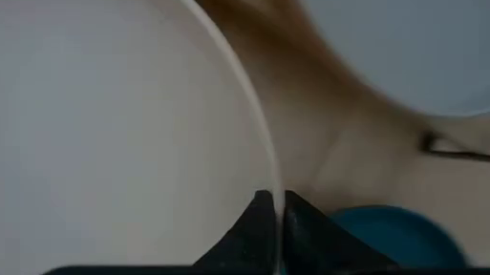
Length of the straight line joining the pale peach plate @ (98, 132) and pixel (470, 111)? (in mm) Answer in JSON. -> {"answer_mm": 191}
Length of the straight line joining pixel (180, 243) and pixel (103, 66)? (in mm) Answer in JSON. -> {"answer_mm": 81}
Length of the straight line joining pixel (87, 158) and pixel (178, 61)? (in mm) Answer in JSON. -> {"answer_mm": 67}
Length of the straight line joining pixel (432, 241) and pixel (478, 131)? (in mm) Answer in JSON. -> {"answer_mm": 109}
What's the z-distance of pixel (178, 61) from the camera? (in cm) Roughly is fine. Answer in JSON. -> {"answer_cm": 12}
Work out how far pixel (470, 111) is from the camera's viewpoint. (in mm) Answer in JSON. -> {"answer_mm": 165}
